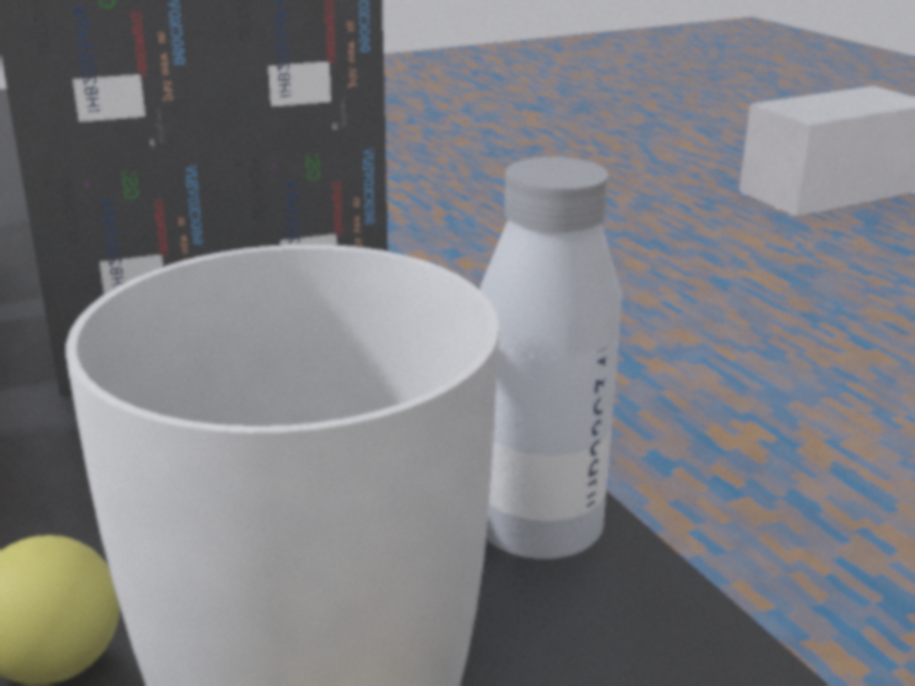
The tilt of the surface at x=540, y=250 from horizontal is 70 degrees.
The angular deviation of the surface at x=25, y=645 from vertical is 11 degrees.
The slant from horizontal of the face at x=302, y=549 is 89 degrees.
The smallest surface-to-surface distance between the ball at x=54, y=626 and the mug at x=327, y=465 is 0.4 inches.
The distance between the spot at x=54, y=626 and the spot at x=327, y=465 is 4.5 inches.
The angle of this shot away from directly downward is 63 degrees.
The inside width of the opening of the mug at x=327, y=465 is 3.7 inches.
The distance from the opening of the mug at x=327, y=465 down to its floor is 4.3 inches.
